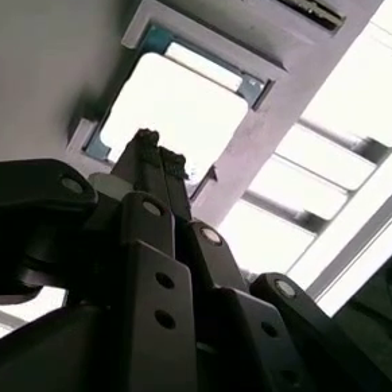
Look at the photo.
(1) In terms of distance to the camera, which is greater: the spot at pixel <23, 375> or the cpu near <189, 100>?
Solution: The cpu near <189, 100>.
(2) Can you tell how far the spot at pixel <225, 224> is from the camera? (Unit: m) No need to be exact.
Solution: 0.24 m.
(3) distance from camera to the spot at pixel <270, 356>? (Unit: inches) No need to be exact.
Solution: 3 in.
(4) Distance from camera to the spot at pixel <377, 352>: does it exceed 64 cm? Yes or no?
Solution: Yes.
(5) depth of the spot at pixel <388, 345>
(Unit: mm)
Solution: 1496 mm.
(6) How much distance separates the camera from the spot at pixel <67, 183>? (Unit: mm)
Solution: 110 mm.
